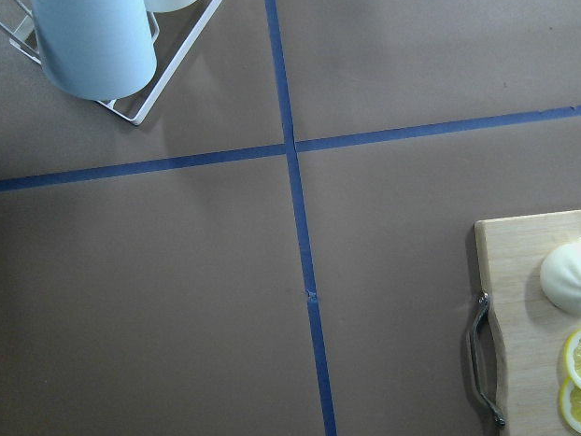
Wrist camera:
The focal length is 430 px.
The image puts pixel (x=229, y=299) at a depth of 38.2 cm.
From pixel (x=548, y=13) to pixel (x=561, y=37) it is 2.6 cm.
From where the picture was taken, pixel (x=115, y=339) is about 37.7 cm away.
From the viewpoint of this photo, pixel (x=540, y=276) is 36.8 cm away.
